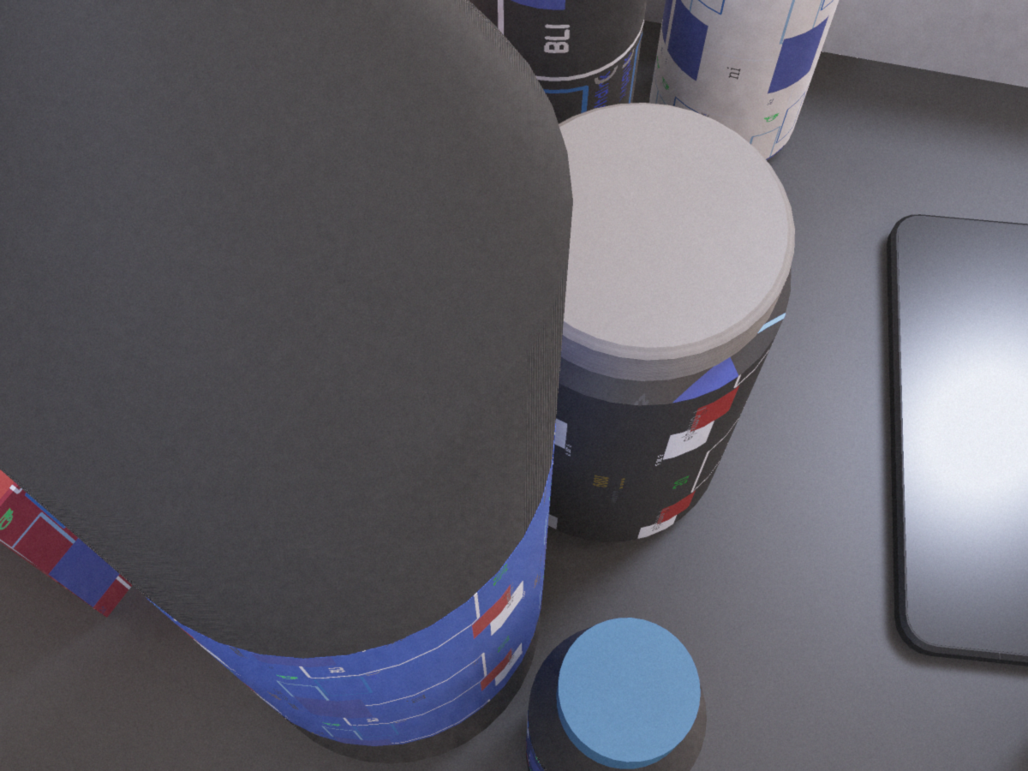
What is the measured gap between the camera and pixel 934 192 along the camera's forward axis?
43.0 centimetres

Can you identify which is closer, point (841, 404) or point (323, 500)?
point (323, 500)

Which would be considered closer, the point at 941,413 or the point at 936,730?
the point at 936,730

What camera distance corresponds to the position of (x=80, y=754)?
1.159 feet

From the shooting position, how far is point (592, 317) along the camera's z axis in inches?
10.24

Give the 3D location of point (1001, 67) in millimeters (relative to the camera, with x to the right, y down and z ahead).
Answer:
(178, -116, 442)

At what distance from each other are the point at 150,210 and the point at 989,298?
349mm

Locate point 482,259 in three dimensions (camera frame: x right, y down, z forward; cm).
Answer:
(-0.4, -1.4, 13.8)

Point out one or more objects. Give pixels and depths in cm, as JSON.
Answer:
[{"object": "jar", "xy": [660, 312], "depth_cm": 26.1}]

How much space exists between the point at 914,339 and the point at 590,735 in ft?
0.676

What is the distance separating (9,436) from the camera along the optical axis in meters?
0.138

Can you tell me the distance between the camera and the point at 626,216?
270mm

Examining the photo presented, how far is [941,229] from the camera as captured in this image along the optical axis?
0.415m

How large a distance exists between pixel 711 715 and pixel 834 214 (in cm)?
18.1

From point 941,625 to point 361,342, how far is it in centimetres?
28.1

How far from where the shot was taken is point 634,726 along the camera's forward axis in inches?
9.94

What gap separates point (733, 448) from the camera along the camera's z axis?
15.41 inches

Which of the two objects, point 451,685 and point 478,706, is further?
point 478,706
